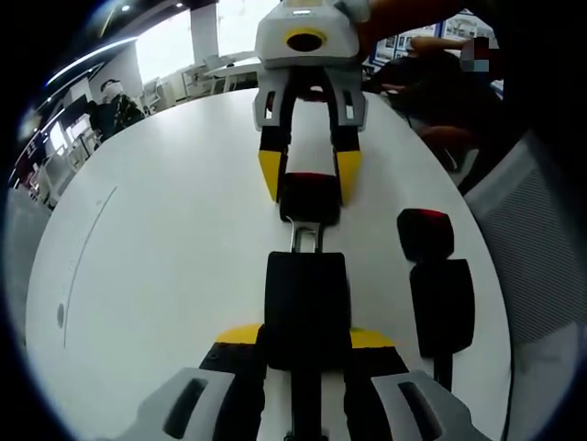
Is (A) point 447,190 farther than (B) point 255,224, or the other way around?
(A) point 447,190

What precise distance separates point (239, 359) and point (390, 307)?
114 millimetres

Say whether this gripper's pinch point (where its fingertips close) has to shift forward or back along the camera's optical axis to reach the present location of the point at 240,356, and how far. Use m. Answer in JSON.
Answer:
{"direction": "back", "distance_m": 0.045}

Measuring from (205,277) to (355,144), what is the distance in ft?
0.546

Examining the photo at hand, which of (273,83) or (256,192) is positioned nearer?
(273,83)

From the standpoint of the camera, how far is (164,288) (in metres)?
0.134

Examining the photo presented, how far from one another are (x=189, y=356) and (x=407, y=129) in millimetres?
473

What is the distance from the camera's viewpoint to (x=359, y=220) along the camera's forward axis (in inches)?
6.93

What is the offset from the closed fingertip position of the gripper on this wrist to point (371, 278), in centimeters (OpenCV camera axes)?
(5.1, -2.3, 2.9)

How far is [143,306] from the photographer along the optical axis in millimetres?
122

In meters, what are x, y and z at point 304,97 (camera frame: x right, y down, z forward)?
(0.003, -0.144, 0.169)

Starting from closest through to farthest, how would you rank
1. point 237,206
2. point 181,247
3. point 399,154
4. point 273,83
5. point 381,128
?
point 273,83
point 181,247
point 237,206
point 399,154
point 381,128

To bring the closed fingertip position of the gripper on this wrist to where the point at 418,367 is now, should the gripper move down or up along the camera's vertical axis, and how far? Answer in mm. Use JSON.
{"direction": "down", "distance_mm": 42}

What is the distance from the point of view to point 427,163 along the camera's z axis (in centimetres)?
24.2

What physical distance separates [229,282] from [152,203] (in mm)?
161

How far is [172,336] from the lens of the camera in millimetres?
113

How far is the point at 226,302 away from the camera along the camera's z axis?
132 millimetres

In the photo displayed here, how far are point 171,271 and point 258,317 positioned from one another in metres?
0.091

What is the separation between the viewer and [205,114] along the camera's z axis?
0.348 metres

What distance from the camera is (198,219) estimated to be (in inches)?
6.92

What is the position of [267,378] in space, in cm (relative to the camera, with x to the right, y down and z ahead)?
(-2.4, 9.7, 10.3)

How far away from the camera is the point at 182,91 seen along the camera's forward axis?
8.584 feet

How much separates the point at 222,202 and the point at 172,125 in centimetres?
35.7

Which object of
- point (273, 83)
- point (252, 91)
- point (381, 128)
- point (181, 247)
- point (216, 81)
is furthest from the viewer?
point (216, 81)

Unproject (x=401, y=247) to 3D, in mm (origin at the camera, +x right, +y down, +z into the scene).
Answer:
(90, 12, 160)

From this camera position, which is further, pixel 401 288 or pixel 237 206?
pixel 237 206

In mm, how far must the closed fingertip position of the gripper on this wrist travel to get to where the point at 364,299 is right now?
48
